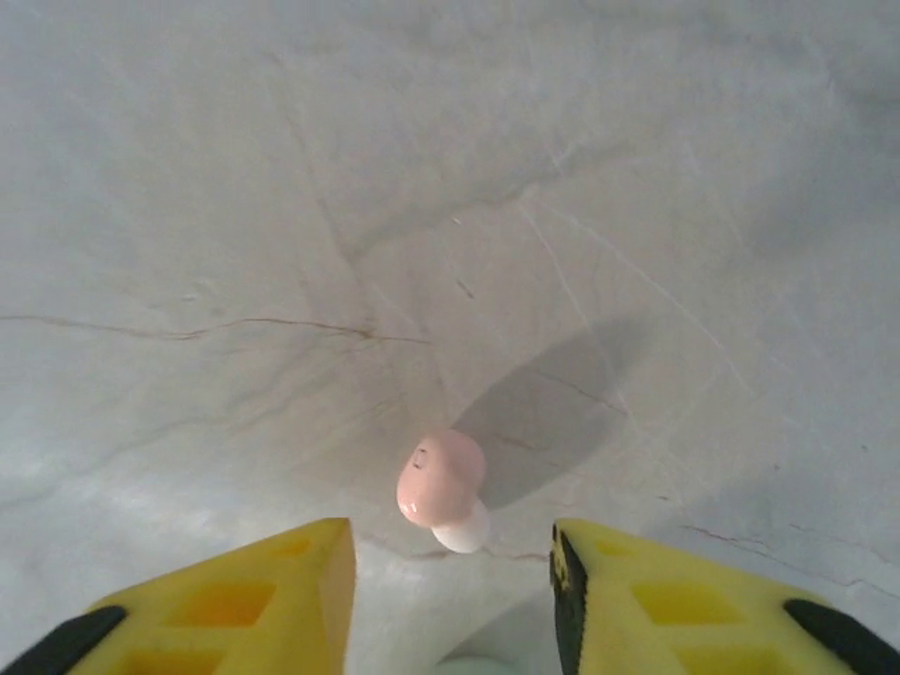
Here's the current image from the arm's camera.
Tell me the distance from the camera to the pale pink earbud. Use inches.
4.6 inches.

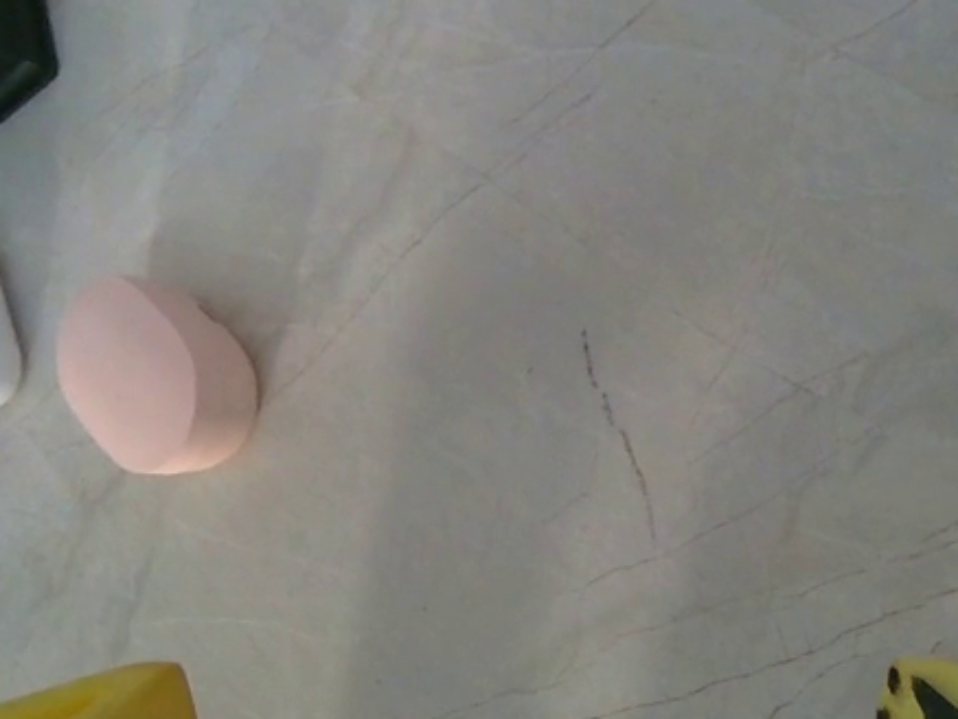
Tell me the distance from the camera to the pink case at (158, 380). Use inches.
8.3 inches.

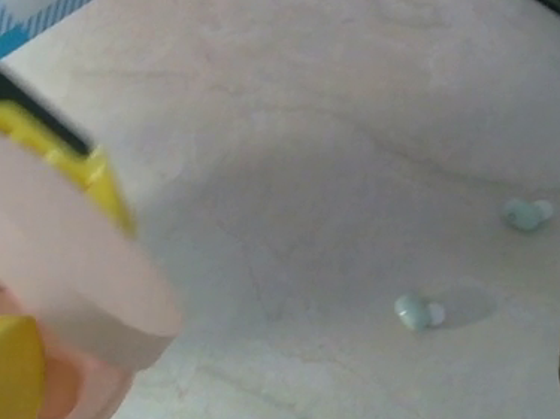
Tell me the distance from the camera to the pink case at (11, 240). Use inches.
3.8 inches.

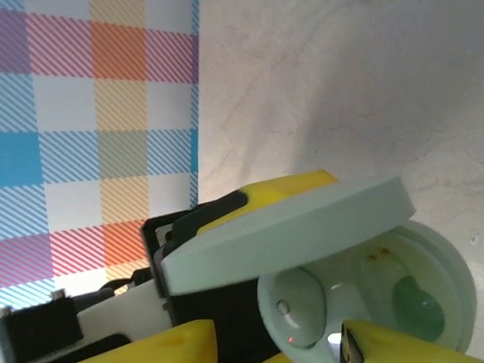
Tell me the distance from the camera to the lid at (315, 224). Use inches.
2.5 inches.

